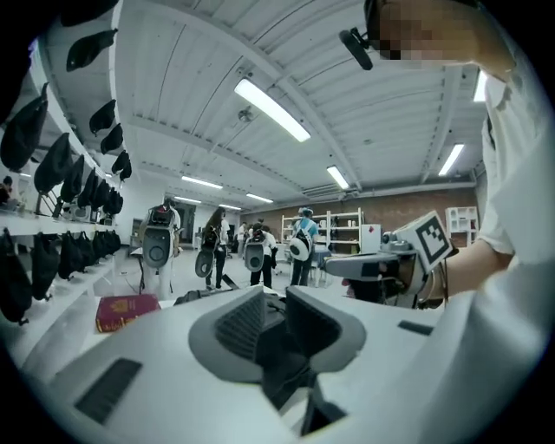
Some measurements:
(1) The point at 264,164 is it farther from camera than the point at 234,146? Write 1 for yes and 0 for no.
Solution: 1
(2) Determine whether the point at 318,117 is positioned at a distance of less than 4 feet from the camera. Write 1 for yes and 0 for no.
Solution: 0
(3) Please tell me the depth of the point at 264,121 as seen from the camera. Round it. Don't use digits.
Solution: six feet
